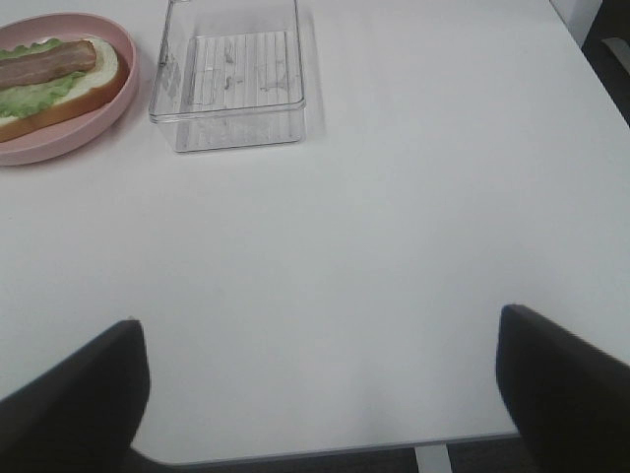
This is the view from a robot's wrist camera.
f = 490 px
1. how far do I still have to push forward to be even with the plate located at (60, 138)
In cm, please.
33.1
2. In which direction and by how much should the end effector translate sideways to align with the plate in cm? Count right as positive.
-21.4
